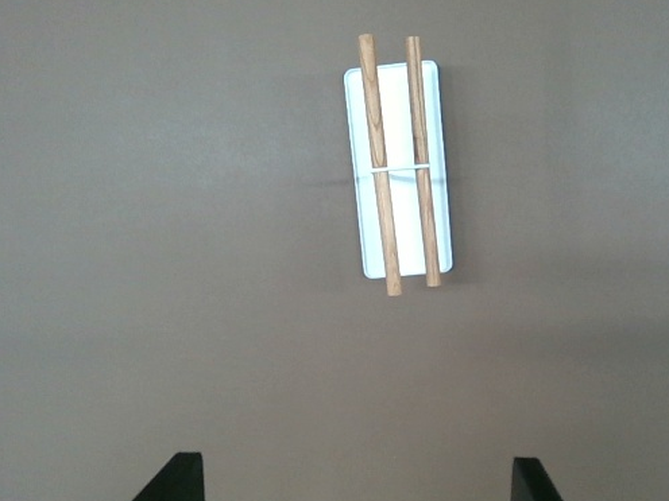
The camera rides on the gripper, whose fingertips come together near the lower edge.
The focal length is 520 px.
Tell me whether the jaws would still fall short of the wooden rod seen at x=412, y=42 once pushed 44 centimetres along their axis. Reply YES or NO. NO
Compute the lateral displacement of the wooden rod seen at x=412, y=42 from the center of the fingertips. Probably 3 centimetres right.
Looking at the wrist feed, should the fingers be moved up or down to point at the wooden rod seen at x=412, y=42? Go up to aim at the wooden rod seen at x=412, y=42.
